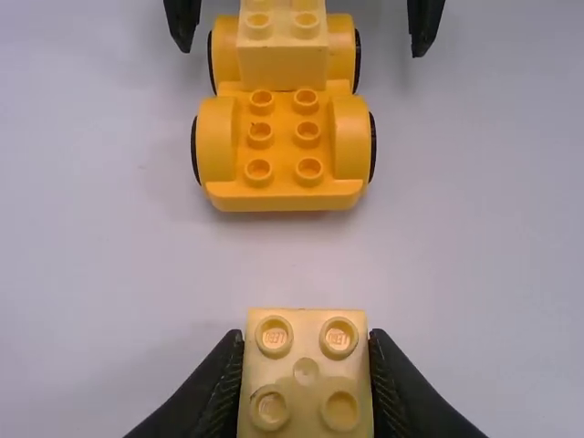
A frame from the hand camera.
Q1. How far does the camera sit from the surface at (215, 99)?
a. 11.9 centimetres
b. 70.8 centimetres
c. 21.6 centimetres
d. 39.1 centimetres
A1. a.

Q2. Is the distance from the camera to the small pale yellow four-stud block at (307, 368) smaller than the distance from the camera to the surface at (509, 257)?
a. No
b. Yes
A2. b.

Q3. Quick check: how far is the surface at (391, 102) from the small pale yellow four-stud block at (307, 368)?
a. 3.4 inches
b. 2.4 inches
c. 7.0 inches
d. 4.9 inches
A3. d.

